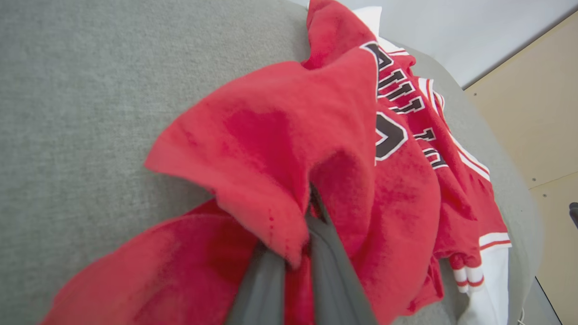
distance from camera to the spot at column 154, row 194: 9.3 centimeters
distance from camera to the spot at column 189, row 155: 8.7 centimeters
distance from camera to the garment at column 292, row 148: 8.4 centimeters
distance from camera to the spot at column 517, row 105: 102.2 centimeters
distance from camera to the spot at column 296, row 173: 8.4 centimeters
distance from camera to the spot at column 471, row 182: 22.4 centimeters
